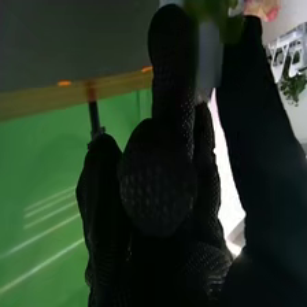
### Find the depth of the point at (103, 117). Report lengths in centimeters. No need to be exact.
Around 118cm.

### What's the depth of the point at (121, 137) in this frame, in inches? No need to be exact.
Around 50in.

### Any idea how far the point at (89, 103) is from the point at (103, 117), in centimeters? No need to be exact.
Around 83cm.

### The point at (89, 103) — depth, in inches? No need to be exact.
Around 15in.

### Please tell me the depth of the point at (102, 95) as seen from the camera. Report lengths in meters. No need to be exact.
Around 0.36m.

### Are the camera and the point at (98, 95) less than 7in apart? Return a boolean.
False

